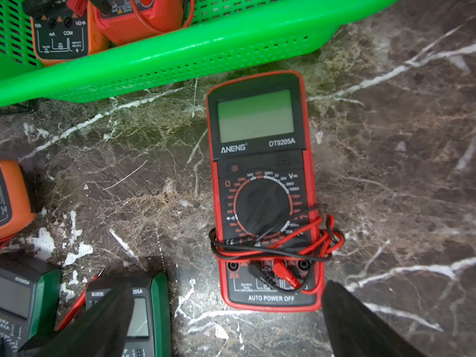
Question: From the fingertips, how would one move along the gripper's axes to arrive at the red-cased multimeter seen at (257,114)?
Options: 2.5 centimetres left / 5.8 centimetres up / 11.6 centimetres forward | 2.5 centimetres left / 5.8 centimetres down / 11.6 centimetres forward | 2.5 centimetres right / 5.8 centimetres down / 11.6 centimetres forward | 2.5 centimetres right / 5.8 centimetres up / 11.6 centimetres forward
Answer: 2.5 centimetres right / 5.8 centimetres up / 11.6 centimetres forward

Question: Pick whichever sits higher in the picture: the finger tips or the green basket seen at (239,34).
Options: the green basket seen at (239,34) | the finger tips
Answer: the green basket seen at (239,34)

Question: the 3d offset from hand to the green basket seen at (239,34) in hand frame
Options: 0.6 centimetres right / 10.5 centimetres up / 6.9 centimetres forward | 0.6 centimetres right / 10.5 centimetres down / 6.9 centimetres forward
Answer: 0.6 centimetres right / 10.5 centimetres up / 6.9 centimetres forward

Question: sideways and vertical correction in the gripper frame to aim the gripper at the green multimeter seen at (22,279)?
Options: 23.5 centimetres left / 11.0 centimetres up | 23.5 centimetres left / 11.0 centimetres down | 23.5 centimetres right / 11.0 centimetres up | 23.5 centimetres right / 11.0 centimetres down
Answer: 23.5 centimetres left / 11.0 centimetres down

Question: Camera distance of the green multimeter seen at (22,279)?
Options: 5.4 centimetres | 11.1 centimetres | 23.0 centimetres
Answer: 23.0 centimetres

